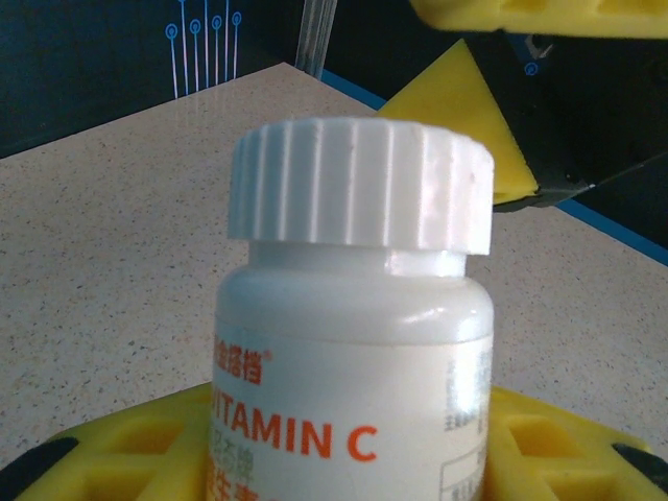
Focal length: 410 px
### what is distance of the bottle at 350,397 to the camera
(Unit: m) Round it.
0.04

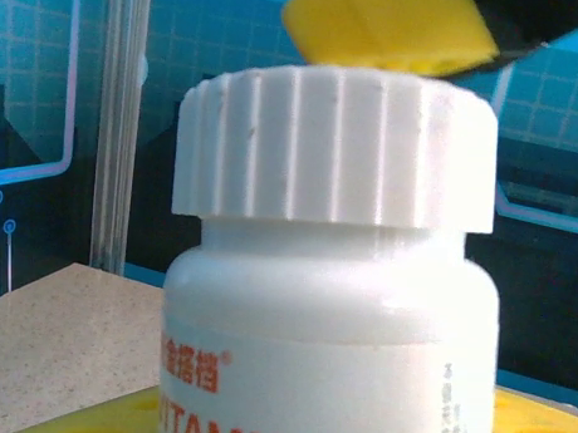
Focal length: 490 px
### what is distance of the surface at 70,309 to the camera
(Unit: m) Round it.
0.60

